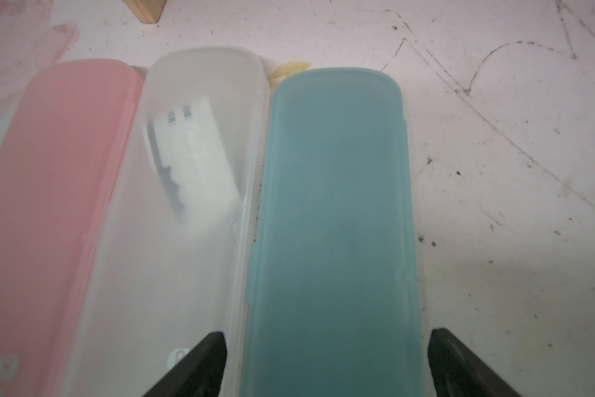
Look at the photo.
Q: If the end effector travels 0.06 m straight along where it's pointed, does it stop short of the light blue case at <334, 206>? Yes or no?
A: No.
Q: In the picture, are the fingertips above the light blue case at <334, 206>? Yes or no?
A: No.
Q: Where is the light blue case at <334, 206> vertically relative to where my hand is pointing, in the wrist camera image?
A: 0.036 m up.
